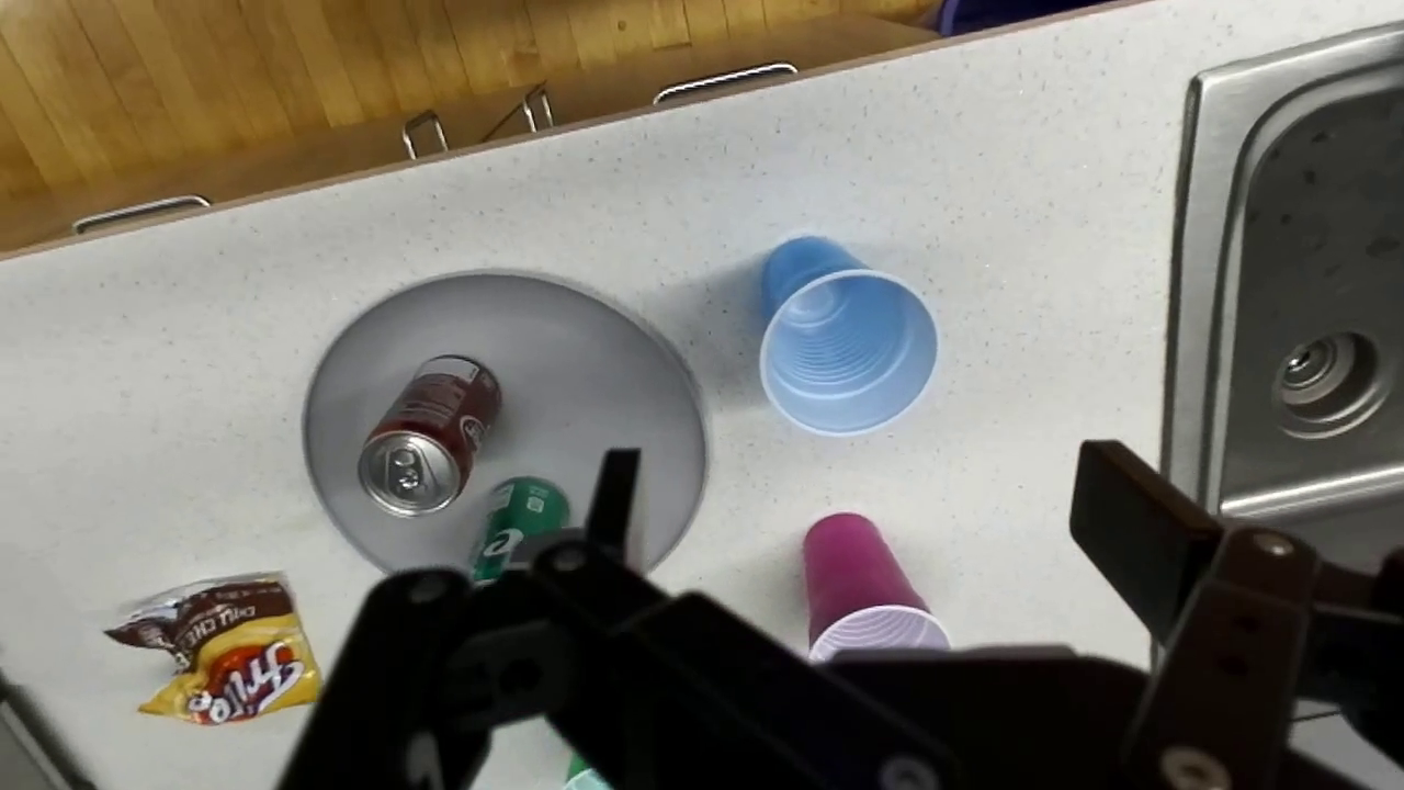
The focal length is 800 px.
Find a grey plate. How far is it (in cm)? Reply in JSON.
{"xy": [582, 340], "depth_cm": 51.0}
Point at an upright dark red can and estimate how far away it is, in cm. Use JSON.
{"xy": [432, 427], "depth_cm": 42.7}
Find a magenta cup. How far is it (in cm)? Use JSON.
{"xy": [857, 565], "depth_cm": 52.2}
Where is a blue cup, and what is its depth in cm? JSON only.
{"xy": [851, 346], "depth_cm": 47.5}
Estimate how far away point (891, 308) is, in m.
0.444
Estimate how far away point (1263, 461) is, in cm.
60.4
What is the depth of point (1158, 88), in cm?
46.3
